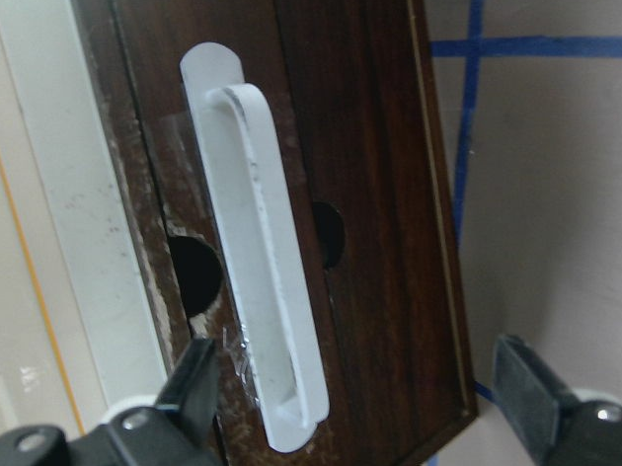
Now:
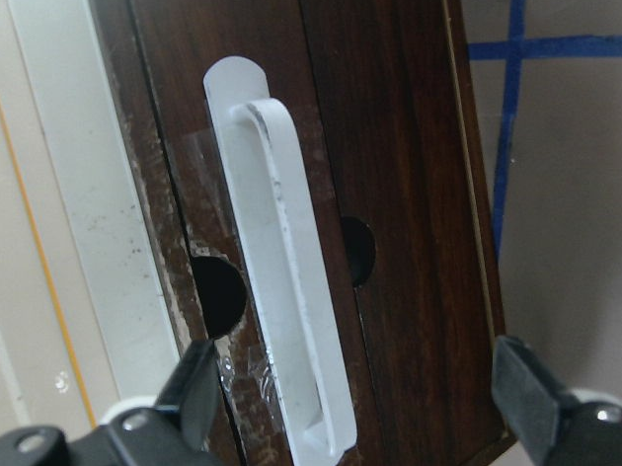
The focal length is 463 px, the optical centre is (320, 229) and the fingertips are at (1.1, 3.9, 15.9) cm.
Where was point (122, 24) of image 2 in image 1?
[101, 5]
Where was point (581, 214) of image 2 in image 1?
[534, 202]
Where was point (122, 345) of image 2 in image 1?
[100, 321]
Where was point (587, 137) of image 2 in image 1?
[540, 131]
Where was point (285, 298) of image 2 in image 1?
[260, 277]
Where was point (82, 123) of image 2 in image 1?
[59, 102]
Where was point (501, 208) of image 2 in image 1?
[461, 197]
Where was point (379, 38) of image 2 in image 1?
[348, 32]
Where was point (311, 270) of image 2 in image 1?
[286, 248]
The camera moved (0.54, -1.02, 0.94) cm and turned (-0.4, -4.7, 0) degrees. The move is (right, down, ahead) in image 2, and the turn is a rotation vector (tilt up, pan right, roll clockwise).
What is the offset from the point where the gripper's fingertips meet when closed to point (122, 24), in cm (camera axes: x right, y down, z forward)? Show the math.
In image 1: (101, 5)
Lens distortion: small
With the camera's turn undone = (101, 5) rotated by (0.4, 4.7, 0) degrees = (145, 9)
Parallax in x = 145 - 122 = 23 px
Pixels from centre = 145 - 320 = -175 px
Depth = (focal length · move right - pixels from centre · move ahead) / parallax = (463 · 0.54 - (-175) · 0.94) / 23 = (250.02 - (-164.5)) / 23 = 414.52 / 23 = 18.0 cm
Right of the camera = (x - centre x) · depth / focal length = (122 - 320) · 18.0 / 463 = -7.7 cm
Down from the camera = (y - centre y) · depth / focal length = (24 - 229) · 18.0 / 463 = -8.0 cm
From the fingertips = (right, down, depth) - fingertips = (-7.7, -8.0, 18.0) - (1.1, 3.9, 15.9) = (-8.8, -11.9, 2.1) cm
Is that point where the fingertips would close? no
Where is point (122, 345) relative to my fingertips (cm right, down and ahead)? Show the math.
In image 1: (100, 321)
Lens distortion: small
With the camera's turn undone = (100, 321) rotated by (0.4, 4.7, 0) degrees = (145, 315)
Parallax in y = 315 - 345 = -30 px
Pixels from centre = 315 - 229 = 86 px
Depth = (focal length · move down - pixels from centre · move ahead) / parallax = (463 · (-1.02) - 86 · 0.94) / (-30) = (-472.26 - 80.84) / (-30) = -553.1 / (-30) = 18.4 cm
Right of the camera = (x - centre x) · depth / focal length = (122 - 320) · 18.4 / 463 = -7.9 cm
Down from the camera = (y - centre y) · depth / focal length = (345 - 229) · 18.4 / 463 = 4.6 cm
From the fingertips = (right, down, depth) - fingertips = (-7.9, 4.6, 18.4) - (1.1, 3.9, 15.9) = (-9.0, 0.7, 2.5) cm
Is that point where the fingertips would close? no
